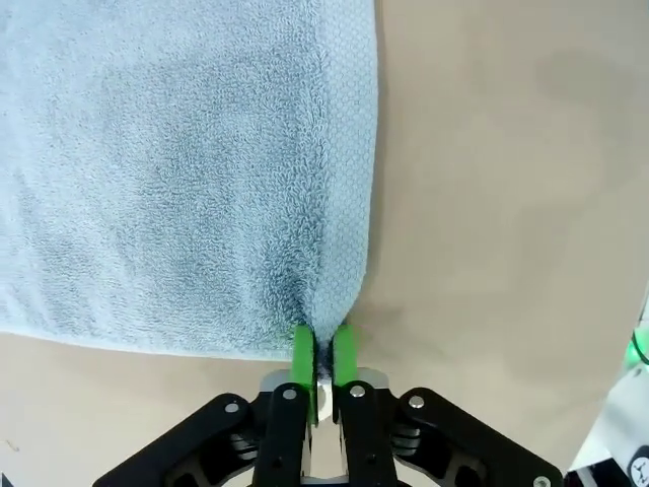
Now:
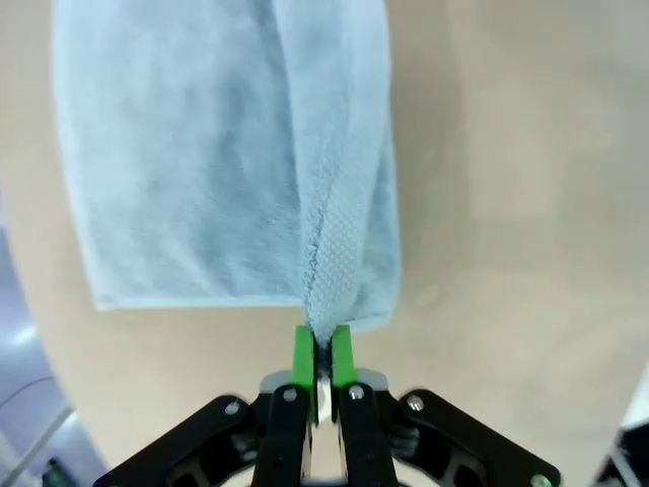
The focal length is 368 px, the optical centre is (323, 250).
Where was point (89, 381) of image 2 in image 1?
out of view
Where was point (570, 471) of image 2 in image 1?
out of view
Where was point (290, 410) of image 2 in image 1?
on the gripper
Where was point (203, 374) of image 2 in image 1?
[21, 385]
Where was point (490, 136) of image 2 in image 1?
[275, 85]
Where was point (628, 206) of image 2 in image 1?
[559, 204]
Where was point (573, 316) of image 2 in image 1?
[455, 374]
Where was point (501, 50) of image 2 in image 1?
out of view
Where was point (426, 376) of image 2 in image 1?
hidden
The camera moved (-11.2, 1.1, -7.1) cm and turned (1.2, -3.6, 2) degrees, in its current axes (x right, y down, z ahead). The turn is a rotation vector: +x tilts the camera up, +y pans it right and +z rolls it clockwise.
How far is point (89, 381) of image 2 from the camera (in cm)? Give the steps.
Same point in image 1: out of view, so can't triangulate
Depth by eye ≈ 30.1 cm
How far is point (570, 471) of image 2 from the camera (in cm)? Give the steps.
Same point in image 1: out of view, so can't triangulate
Depth by eye ≈ 28.4 cm
